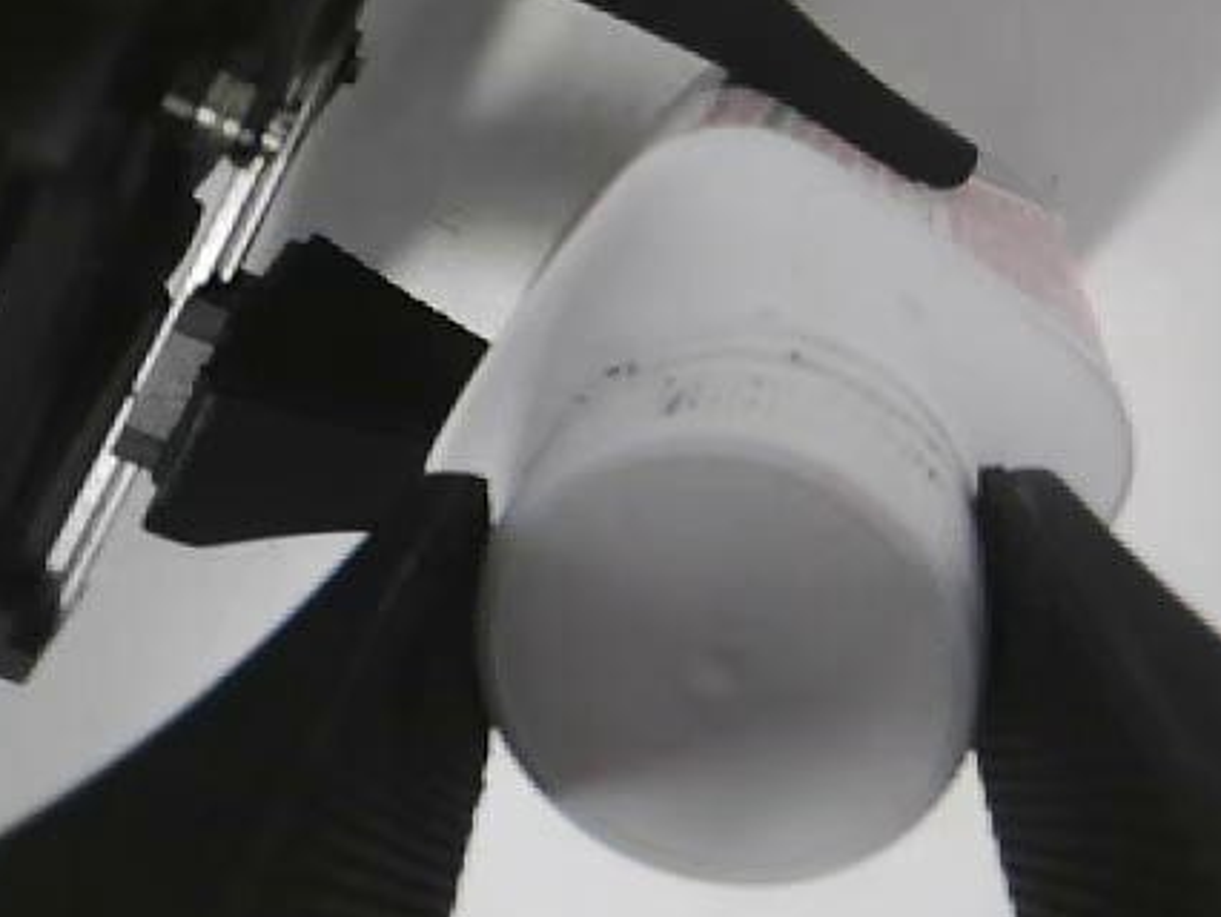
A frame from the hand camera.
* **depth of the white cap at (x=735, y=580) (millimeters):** 90
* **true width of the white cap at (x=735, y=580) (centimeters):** 3.3
